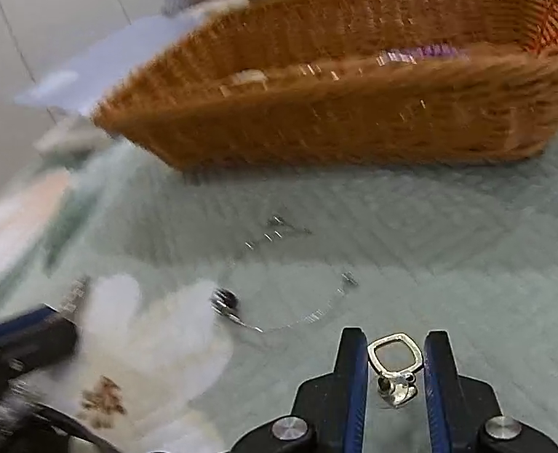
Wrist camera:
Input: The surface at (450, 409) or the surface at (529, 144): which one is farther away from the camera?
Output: surface at (529, 144)
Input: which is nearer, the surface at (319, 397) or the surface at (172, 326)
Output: surface at (319, 397)
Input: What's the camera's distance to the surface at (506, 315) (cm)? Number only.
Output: 13.5
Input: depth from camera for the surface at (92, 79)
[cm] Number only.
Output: 45.8
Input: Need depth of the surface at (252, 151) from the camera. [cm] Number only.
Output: 24.6
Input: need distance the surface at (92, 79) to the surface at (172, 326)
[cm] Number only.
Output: 37.5
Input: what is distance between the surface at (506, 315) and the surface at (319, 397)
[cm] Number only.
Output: 8.3
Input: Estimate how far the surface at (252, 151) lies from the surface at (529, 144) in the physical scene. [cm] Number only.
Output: 14.5
